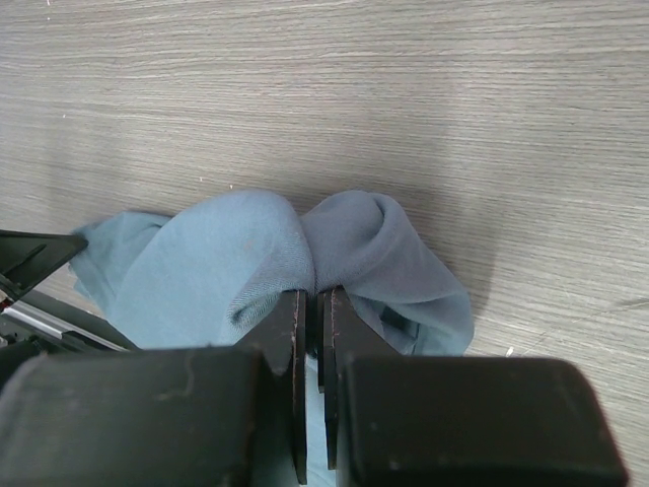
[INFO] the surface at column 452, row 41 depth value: 9.9in.
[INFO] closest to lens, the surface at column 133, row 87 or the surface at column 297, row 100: The surface at column 297, row 100.
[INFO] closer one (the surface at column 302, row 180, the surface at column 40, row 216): The surface at column 302, row 180.
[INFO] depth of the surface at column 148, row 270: 13.2in.
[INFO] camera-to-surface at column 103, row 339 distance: 17.7in.
